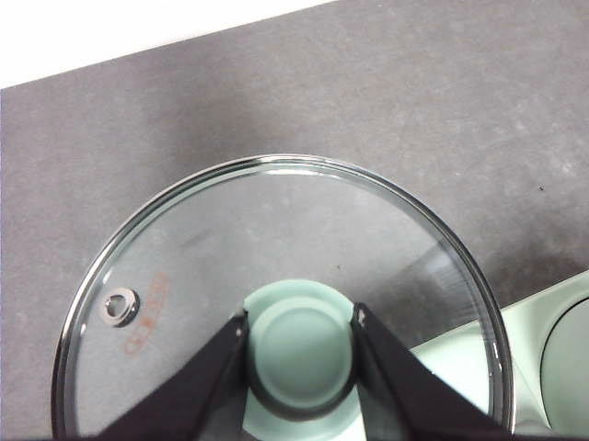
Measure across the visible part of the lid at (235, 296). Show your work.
Real span: about 14.8 cm
Endpoints: (76, 294), (493, 300)
Span in the image = sqrt((493 - 76)^2 + (300 - 294)^2) = 417 px
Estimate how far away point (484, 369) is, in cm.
14.8
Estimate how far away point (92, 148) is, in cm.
40.1
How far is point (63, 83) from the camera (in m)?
0.422
